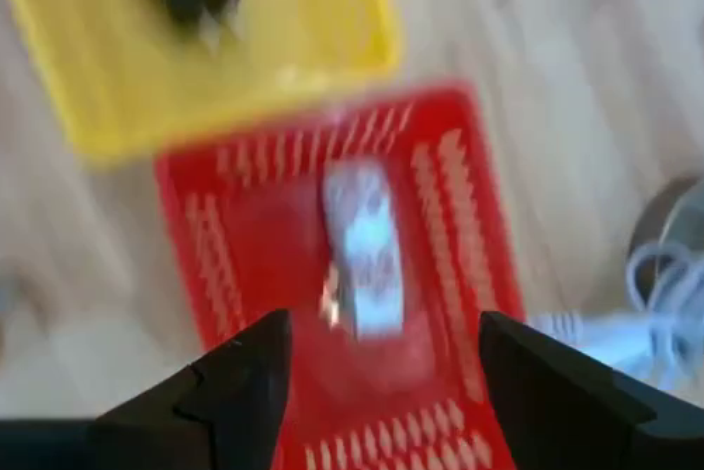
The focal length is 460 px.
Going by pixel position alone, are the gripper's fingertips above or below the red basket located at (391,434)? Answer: Above.
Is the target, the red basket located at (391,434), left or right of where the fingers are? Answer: Right.
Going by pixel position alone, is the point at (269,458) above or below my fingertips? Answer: Below.
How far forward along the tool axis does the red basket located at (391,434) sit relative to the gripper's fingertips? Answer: 7 cm.
